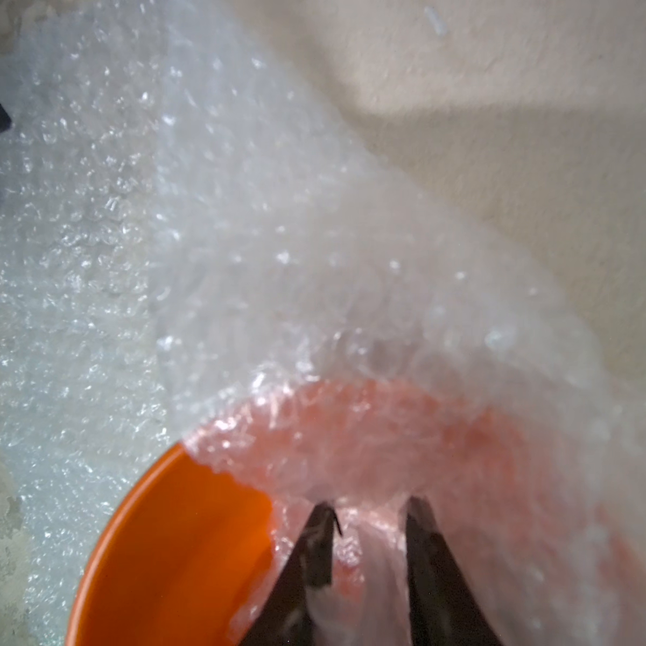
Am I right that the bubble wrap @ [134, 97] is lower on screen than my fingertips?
no
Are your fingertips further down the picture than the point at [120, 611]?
no
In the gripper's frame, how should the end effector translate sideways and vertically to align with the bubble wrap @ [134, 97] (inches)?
3.7 inches left, 3.8 inches up
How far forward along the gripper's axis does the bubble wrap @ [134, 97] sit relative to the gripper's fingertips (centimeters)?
~10.1 centimeters
